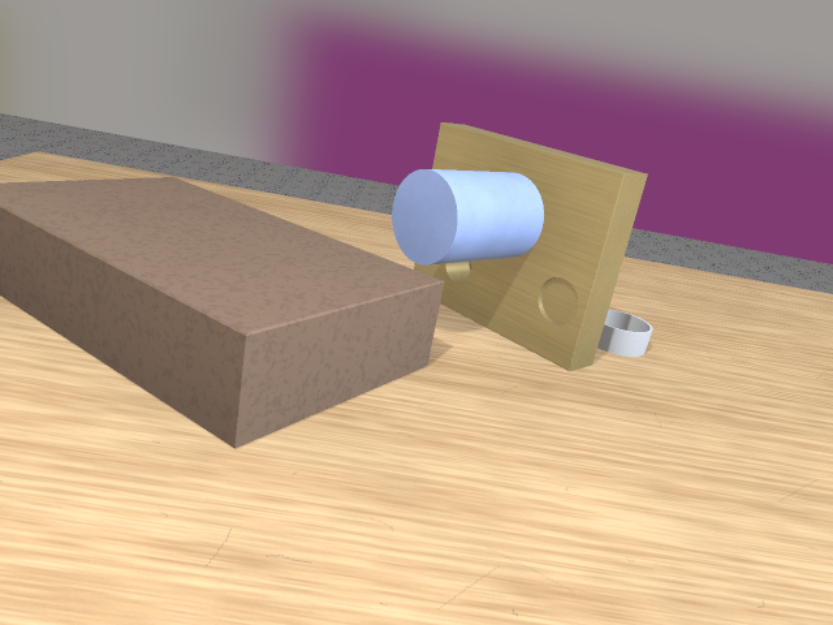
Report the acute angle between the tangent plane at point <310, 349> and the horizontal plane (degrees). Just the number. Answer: 90
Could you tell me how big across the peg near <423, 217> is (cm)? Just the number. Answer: 4.8
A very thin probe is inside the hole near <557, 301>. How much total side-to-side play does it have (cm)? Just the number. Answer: 2.6
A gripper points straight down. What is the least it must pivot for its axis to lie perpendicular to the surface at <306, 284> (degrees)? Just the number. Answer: 0
